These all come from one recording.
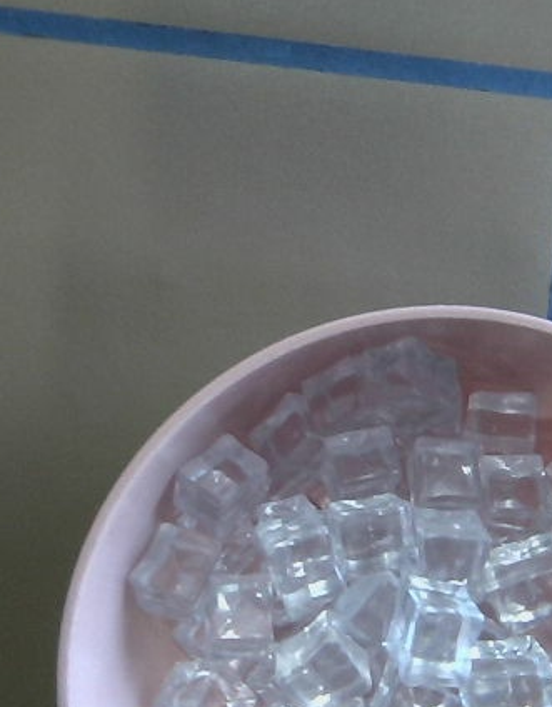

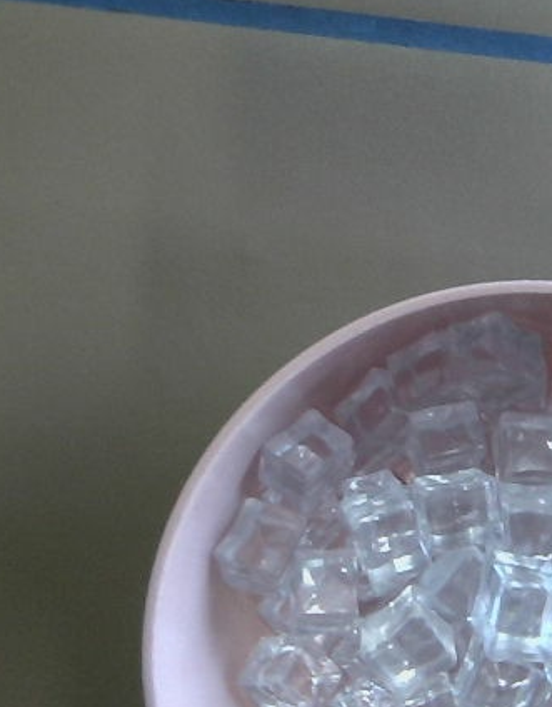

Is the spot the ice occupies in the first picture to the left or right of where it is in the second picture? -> left
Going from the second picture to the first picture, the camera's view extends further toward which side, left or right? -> right
